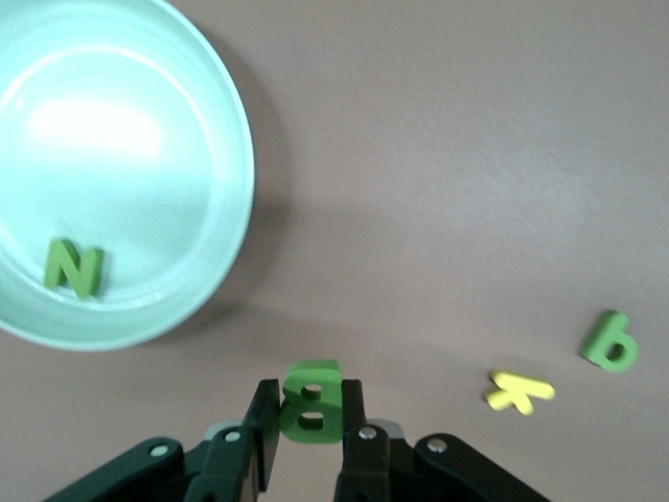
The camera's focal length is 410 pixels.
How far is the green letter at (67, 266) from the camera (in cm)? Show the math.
True span ≈ 3.2 cm
Edges: (47, 261), (100, 276)
Span in pixels = √((100 − 47)² + (276 − 261)²) = 55 px
Distance from the camera = focal length × true span ÷ span in pixels = 410 × 3.2 ÷ 55 = 23.9 cm
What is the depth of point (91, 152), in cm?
23.4
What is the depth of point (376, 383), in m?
0.248
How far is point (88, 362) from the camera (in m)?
0.256
